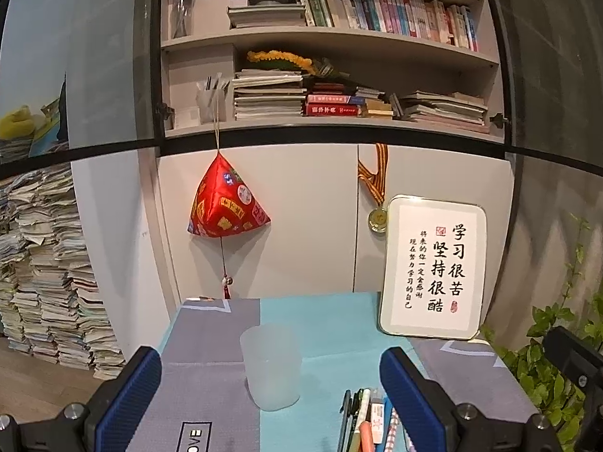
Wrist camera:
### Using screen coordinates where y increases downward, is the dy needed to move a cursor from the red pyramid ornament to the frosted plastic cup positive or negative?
Positive.

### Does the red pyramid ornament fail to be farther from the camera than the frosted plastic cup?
No.

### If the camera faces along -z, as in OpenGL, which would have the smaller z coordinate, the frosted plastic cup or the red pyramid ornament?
The red pyramid ornament.

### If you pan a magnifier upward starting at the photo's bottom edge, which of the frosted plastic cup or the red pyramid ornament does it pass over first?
The frosted plastic cup.

